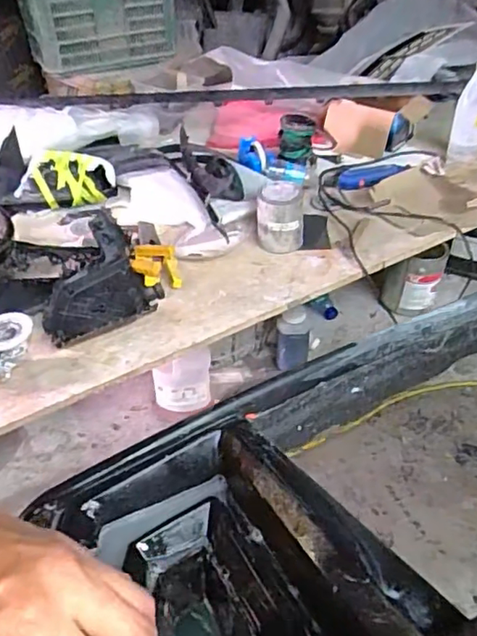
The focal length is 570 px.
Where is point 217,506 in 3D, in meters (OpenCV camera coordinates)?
(-0.013, 0.123, 0.369)

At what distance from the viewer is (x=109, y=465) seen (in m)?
0.365

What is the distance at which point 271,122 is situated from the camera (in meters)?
1.859

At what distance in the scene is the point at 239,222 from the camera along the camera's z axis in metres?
1.378

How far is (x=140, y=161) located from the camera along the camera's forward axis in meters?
1.603

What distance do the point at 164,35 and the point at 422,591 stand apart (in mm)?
2265

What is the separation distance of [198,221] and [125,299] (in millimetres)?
316

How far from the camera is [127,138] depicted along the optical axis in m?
1.790

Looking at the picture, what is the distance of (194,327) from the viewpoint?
117.0 cm

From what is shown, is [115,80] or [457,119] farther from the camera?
[115,80]

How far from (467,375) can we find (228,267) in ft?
2.643

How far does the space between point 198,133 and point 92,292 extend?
3.238 feet

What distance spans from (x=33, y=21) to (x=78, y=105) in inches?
23.30

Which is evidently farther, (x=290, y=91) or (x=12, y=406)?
(x=290, y=91)

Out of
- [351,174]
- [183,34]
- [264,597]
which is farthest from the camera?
[183,34]

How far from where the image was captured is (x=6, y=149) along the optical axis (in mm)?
1592

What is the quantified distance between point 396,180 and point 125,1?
124.1 centimetres

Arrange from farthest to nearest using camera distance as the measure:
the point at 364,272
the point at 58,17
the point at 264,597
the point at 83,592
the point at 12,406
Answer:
the point at 58,17
the point at 364,272
the point at 12,406
the point at 264,597
the point at 83,592

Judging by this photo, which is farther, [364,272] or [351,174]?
[351,174]

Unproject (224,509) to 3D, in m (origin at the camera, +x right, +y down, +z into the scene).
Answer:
(-0.009, 0.124, 0.366)

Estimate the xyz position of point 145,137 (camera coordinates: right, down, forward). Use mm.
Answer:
(-288, -557, 1790)

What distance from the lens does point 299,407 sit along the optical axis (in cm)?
49.4

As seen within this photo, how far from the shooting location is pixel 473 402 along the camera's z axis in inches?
60.51
